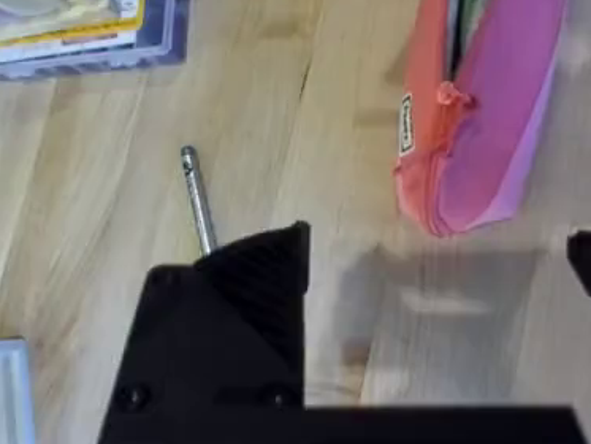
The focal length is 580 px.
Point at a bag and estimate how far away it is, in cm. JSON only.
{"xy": [469, 121], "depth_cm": 31.0}
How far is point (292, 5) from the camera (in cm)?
45.3
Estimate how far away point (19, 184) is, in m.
0.503
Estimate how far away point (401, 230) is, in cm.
39.5
